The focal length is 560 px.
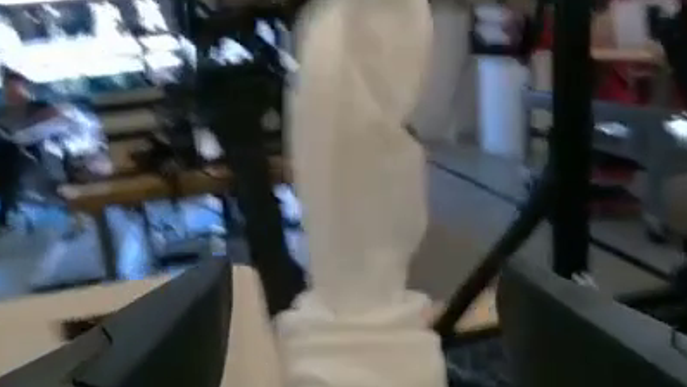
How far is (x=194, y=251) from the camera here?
260.2cm

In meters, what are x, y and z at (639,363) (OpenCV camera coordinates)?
(0.035, 0.020, 0.068)

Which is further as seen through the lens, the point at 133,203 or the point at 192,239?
the point at 192,239

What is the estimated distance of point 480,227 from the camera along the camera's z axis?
330.3cm

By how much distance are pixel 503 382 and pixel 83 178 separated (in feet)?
5.103

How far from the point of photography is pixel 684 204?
301.3 cm

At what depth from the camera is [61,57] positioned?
3.540 metres

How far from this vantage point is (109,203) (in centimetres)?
167.1

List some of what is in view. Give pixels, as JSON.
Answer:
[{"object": "dangling sock", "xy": [351, 194]}]

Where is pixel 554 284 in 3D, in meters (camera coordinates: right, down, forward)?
(0.033, 0.014, 0.091)

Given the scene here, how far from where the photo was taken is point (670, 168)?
9.132 ft

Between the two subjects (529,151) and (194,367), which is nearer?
(194,367)

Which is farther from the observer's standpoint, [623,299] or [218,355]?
[623,299]

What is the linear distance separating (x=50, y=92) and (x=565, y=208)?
3.650 meters

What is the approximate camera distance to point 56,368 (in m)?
0.060

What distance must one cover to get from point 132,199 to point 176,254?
0.946 m

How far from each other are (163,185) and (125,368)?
173.3cm

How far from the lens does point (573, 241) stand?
68.3cm
